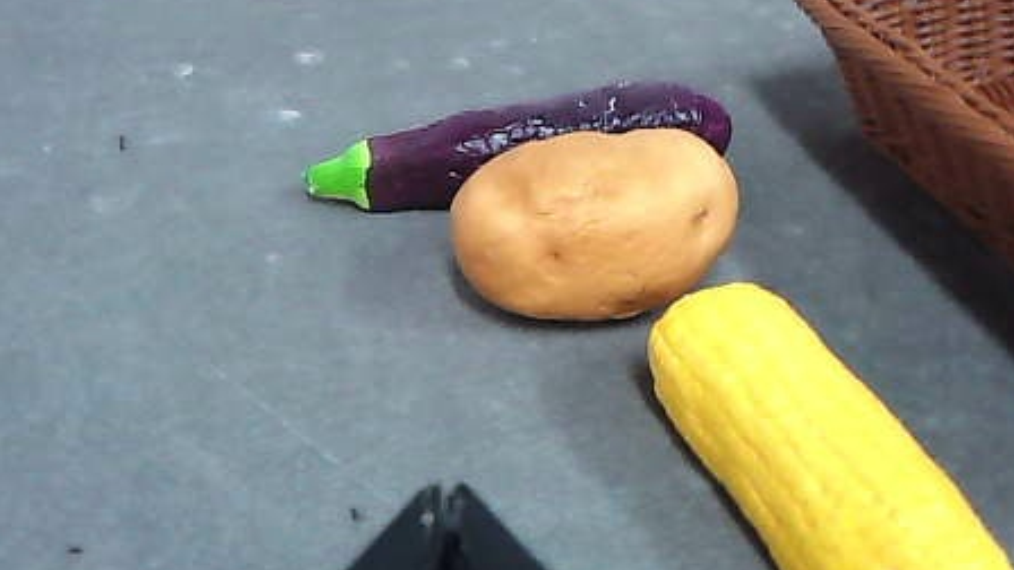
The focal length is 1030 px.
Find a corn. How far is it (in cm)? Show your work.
Location: (840, 496)
Edge pixels: (779, 568), (924, 452)
Apparent span = sqrt((924 - 779)**2 + (568 - 452)**2) = 186 px
Actual span ~ 4.3 cm
Distance = focal length * actual span / apparent span = 1030 * 4.3 / 186 = 23.8 cm
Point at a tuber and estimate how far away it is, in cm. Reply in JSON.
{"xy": [598, 227], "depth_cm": 31.1}
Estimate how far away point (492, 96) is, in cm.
50.3
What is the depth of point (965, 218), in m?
0.37
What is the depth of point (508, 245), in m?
0.32
